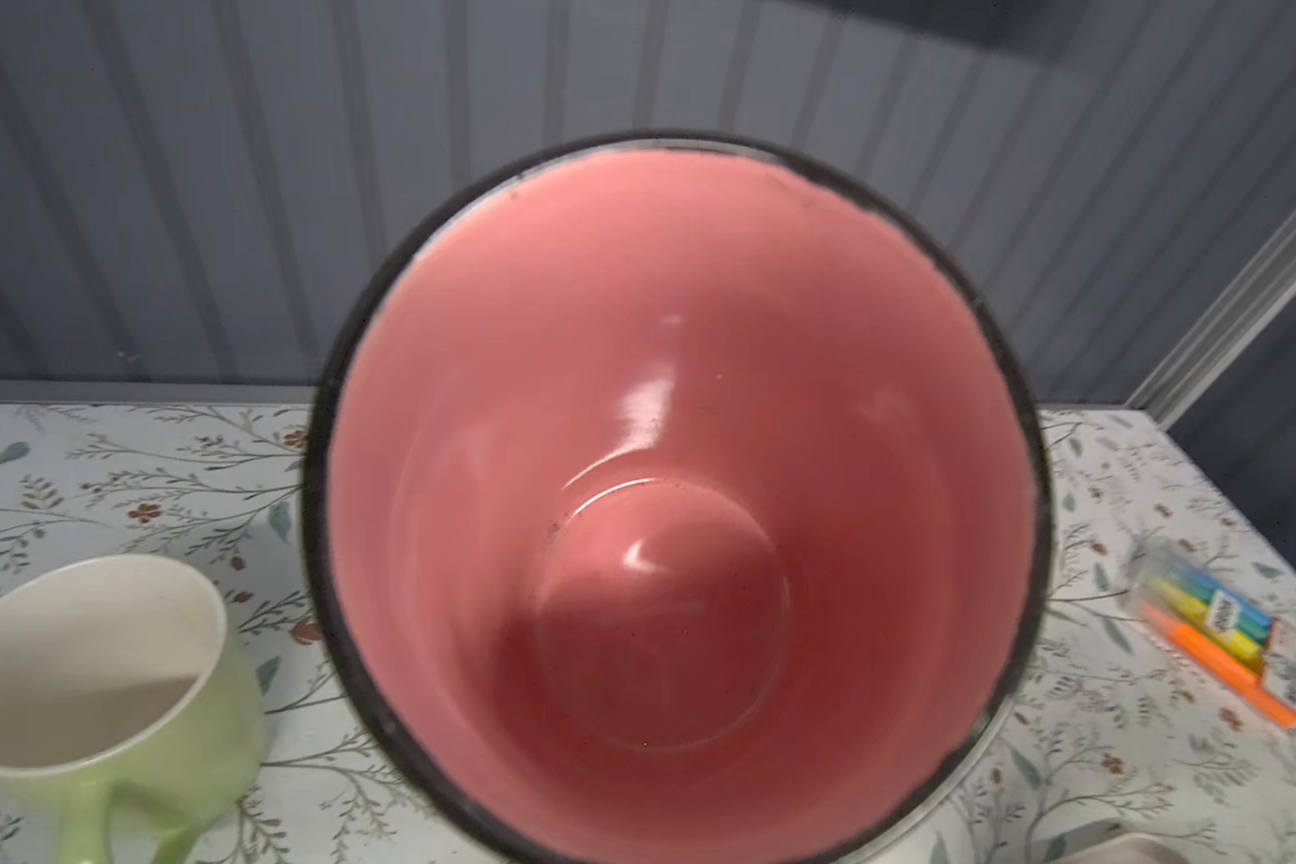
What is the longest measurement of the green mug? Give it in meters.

About 0.114 metres

